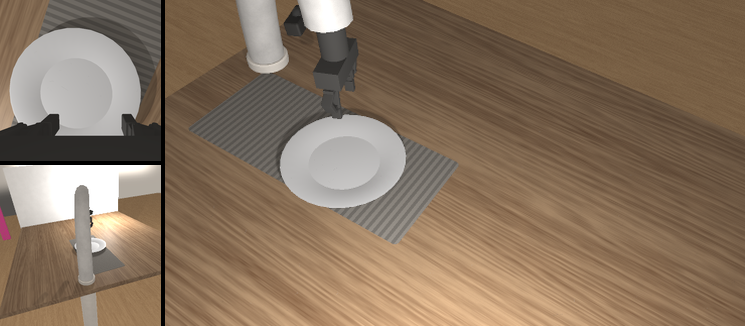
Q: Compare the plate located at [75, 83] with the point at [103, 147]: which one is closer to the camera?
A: In the depth comparison of the plate located at [75, 83] and the point at [103, 147], the closer one is the point at [103, 147].
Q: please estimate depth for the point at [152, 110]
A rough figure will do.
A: The z-distance from the camera to the point at [152, 110] is 26 cm.
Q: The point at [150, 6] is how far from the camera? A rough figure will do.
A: The z-distance from the camera to the point at [150, 6] is 23 cm.
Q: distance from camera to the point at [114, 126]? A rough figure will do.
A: From the lens, the point at [114, 126] is about 26 cm away.
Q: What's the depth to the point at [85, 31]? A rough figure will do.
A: By my estimate, the point at [85, 31] is 24 cm from the camera.
